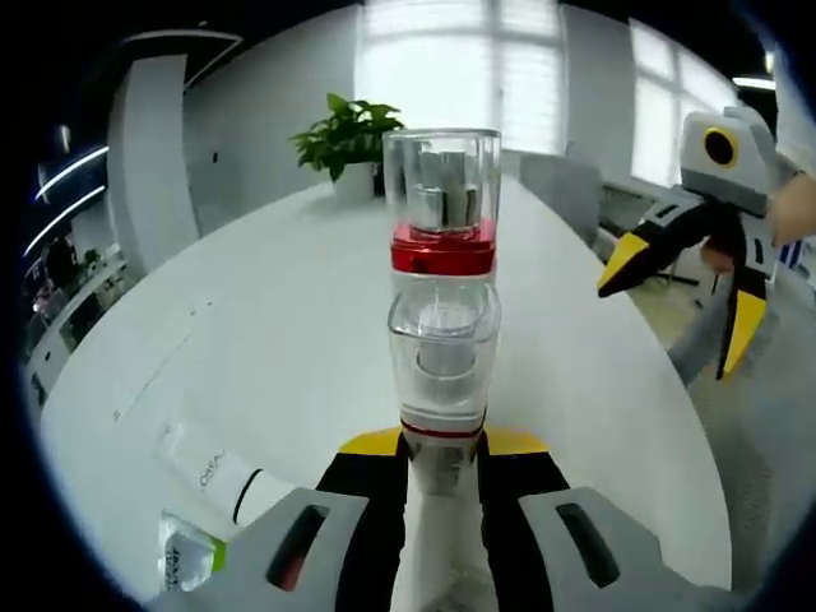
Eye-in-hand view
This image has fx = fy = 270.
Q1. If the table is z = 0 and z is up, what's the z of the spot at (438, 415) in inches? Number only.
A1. 3.6

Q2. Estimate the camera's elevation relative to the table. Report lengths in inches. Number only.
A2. 6.3

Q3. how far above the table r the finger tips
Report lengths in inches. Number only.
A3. 1.9

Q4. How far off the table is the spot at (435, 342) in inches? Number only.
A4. 4.6

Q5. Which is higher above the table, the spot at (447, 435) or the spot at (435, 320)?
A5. spot at (435, 320)

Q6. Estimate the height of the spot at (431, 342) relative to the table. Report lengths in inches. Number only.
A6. 4.6

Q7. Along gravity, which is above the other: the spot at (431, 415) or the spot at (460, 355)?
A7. spot at (460, 355)

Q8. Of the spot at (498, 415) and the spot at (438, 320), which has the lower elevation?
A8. spot at (498, 415)

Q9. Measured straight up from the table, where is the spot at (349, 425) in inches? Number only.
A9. 0.0

